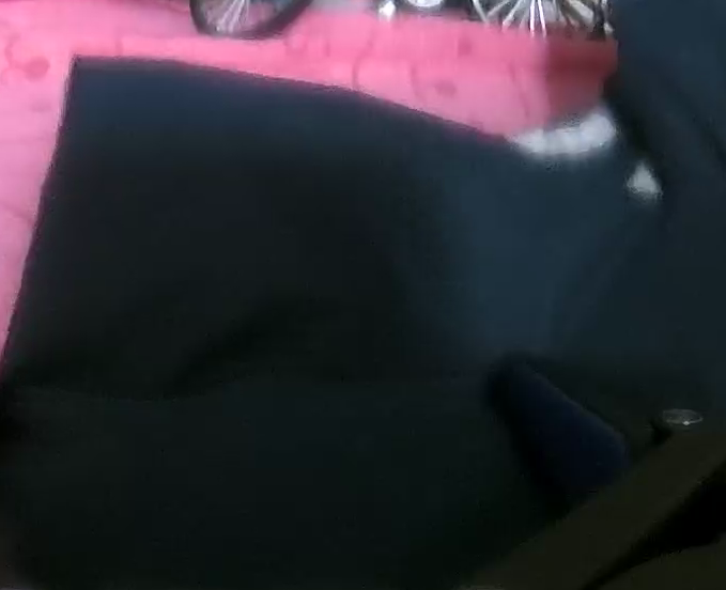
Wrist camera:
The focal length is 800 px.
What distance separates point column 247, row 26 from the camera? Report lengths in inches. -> Approx. 9.8 in.
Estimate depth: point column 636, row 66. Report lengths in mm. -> Approx. 201 mm.
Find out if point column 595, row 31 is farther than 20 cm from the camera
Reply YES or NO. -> YES.
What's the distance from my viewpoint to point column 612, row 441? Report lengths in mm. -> Approx. 104 mm.
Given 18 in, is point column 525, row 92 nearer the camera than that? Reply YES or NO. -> YES.
